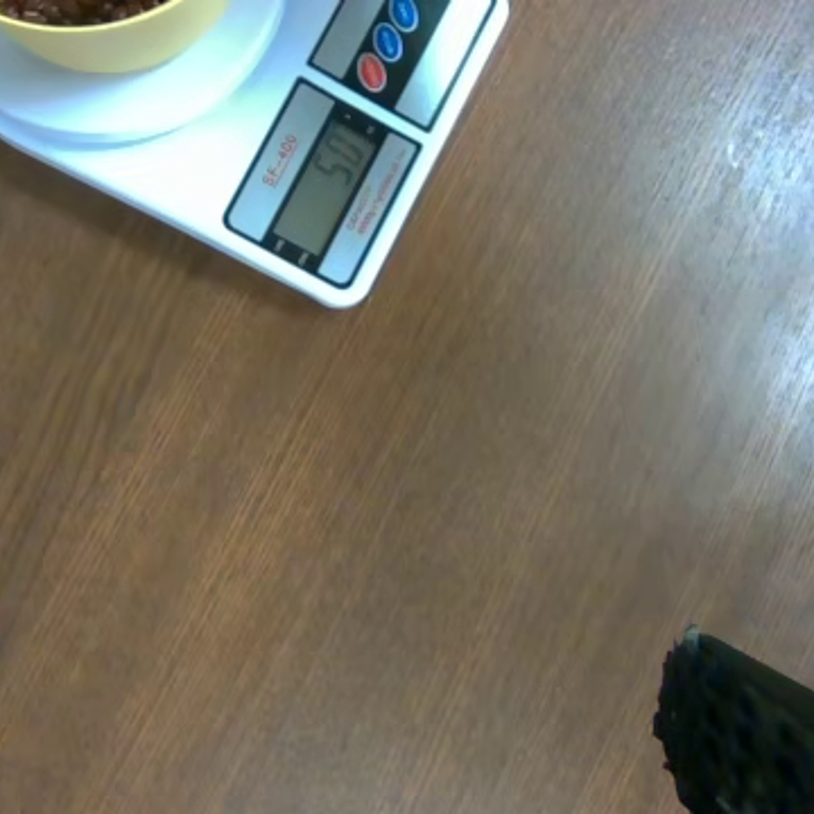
Q1. How far must the jaws travel forward to reach the level of the bowl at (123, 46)? Answer in millimeters. A rough figure will do. Return JSON.
A1. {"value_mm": 195}

Q2. how far ahead of the gripper tips is the scale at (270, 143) along its axis
Answer in millimeters. A rough figure will do. Return JSON.
A2. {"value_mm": 231}

Q3. Looking at the wrist camera feed, what's the up/down separation between the scale and the gripper's pointing line? Answer in millimeters. A rough figure will do. Return JSON. Positive means up.
A3. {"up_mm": 39}

